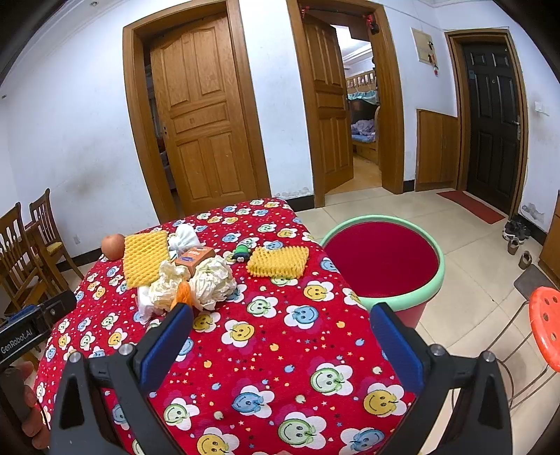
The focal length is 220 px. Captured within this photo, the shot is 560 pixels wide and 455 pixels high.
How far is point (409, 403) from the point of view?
0.121m

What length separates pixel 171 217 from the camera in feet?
5.654

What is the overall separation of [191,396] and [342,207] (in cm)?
181.4

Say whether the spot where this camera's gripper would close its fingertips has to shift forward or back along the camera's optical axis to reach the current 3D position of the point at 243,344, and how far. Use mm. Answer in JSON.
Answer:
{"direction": "forward", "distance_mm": 80}

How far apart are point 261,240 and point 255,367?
242 millimetres

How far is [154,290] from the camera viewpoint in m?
0.243

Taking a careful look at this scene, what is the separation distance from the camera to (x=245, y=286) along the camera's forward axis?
291 millimetres

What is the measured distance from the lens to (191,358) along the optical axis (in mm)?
195

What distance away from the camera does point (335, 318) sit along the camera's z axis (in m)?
0.220

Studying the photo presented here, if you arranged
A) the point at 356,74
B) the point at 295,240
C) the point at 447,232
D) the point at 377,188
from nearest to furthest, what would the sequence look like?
the point at 295,240, the point at 447,232, the point at 377,188, the point at 356,74

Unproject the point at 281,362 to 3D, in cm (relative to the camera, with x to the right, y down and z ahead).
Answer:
(0.1, 11.6, 18.6)

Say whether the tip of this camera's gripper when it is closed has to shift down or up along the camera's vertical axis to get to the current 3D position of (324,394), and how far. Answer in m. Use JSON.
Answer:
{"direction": "down", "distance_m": 0.095}

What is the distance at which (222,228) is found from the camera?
46.5 cm

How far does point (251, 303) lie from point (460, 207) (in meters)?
2.245

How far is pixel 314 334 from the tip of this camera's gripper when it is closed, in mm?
104

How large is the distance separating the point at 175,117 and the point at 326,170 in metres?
1.529

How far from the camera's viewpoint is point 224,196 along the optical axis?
1891 mm

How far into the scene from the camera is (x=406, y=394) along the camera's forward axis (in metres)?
0.130

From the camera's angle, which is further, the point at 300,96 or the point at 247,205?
the point at 300,96

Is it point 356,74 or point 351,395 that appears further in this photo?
point 356,74

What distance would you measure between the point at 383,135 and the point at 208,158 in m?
1.723

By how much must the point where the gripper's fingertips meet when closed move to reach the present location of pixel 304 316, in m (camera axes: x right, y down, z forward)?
(0.026, 0.046, 0.103)

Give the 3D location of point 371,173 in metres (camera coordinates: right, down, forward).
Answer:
(1.205, -0.919, 2.554)

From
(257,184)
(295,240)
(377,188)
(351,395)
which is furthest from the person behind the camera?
(377,188)

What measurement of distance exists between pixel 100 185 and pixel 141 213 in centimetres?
50.2

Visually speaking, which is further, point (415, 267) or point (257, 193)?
point (257, 193)

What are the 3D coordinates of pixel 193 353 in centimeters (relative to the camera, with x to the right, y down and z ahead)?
(-9.7, 12.2, 20.1)
